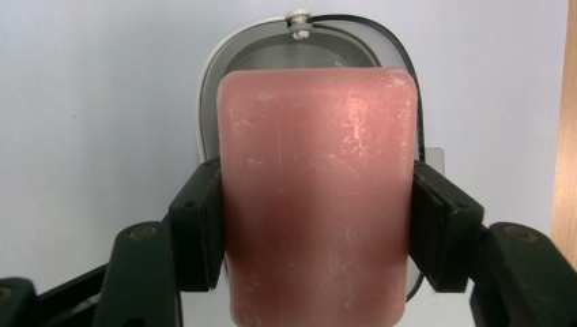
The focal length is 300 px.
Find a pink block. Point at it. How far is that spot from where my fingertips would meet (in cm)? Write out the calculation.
Where the fingertips would meet: pixel (311, 186), depth ≈ 11.2 cm
Pink block: pixel (317, 124), depth ≈ 7.3 cm
Forward = object depth - fingertip depth = 7.3 - 11.2 = -3.9 cm
Right of the fingertips ≈ -0.1 cm
Down from the fingertips ≈ -1.8 cm
Distance = √(forward² + right² + down²) = √((-3.9)² + (-0.1)² + (-1.8)²) = 4.3 cm
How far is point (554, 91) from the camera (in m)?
0.179
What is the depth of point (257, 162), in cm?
7.6
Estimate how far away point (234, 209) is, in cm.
8.2
